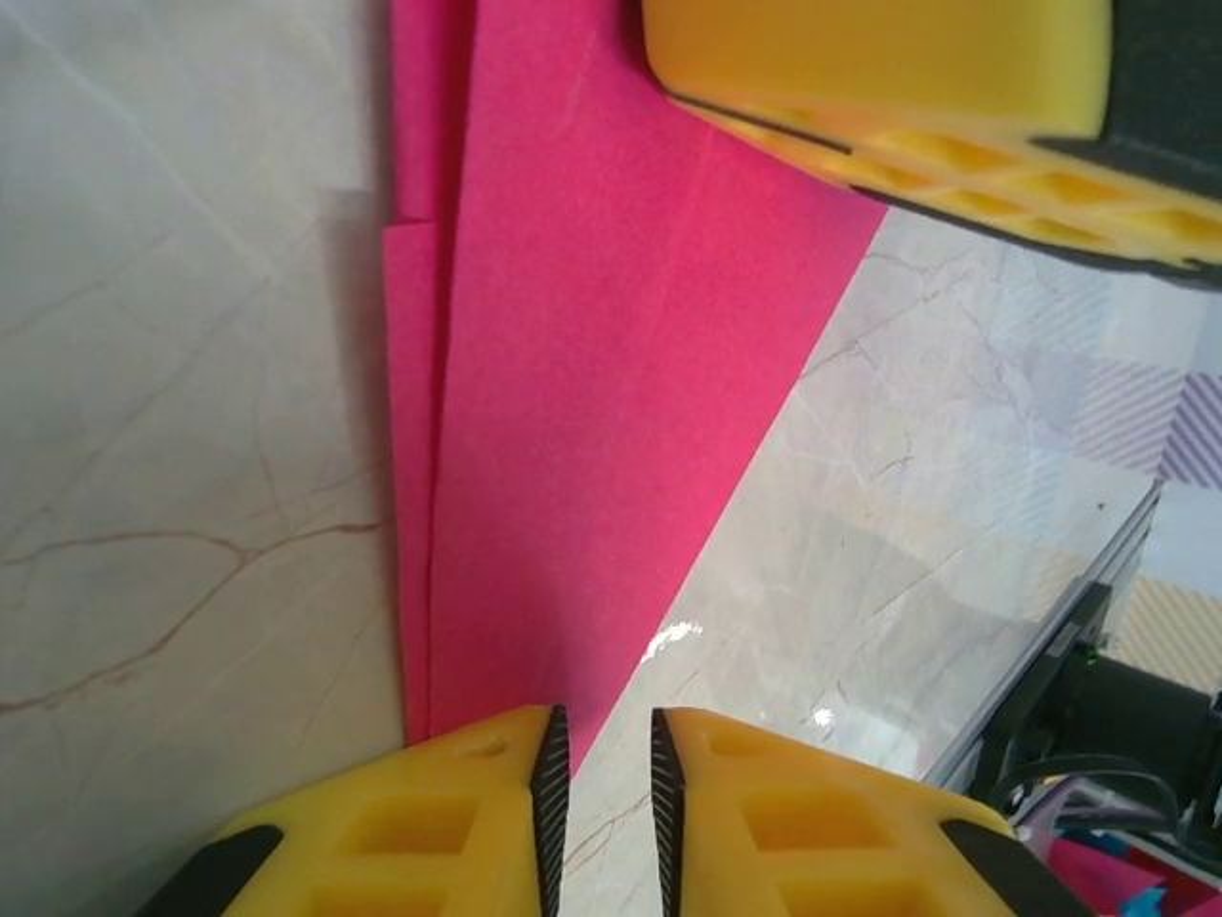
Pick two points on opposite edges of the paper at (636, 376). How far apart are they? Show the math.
Real span ≈ 8.1 cm
Opposite edges: (576, 758), (679, 111)
Apparent span = √((679 − 576)² + (758 − 111)²) = 655 px
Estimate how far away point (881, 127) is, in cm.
6.4
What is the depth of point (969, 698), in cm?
27.9
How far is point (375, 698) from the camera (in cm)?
7.4
